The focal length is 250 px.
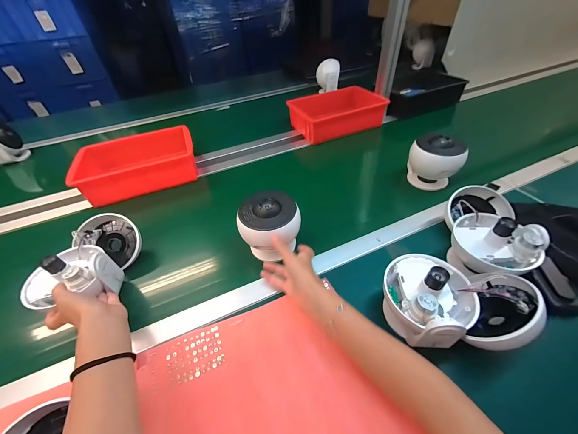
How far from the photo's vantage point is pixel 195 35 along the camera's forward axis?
2110mm

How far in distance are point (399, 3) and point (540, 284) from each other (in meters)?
0.793

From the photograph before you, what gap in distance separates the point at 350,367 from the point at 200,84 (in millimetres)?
2667

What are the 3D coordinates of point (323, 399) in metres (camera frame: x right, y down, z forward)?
(0.043, 0.229, 0.311)

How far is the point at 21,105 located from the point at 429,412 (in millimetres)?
2931

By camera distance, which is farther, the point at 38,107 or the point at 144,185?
the point at 38,107

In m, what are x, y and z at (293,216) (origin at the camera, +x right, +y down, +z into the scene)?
(0.007, 0.000, 0.434)

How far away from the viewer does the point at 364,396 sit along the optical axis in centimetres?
30.0

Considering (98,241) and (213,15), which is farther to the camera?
(213,15)

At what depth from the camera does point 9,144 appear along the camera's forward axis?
0.829 metres

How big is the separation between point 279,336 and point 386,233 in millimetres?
302

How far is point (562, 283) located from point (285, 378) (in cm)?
44.2

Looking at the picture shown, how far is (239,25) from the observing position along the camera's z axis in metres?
2.214

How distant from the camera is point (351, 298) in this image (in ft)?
1.410

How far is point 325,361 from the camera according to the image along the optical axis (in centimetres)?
33.0

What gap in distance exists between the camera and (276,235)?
0.397 m

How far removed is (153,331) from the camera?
1.490ft

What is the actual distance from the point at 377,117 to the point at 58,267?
90.3 cm

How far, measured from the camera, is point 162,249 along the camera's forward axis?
80.4cm

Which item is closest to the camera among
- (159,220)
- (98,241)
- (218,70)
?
(98,241)

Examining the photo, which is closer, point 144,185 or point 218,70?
point 144,185

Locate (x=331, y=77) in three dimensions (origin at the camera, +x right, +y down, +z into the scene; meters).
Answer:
(0.186, -0.608, 1.079)

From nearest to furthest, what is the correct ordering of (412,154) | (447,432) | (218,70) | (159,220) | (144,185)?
(447,432)
(412,154)
(144,185)
(159,220)
(218,70)
